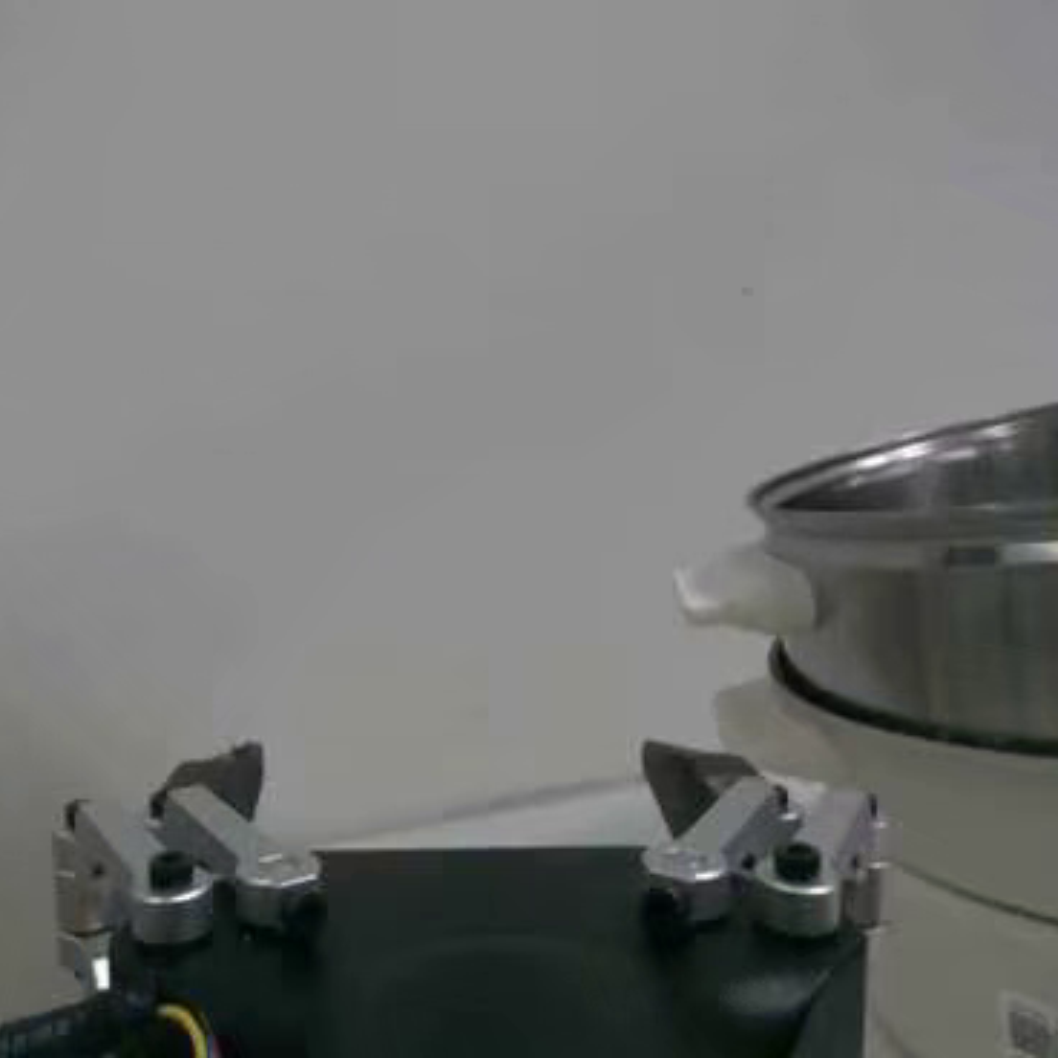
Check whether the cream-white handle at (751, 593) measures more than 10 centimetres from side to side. No.
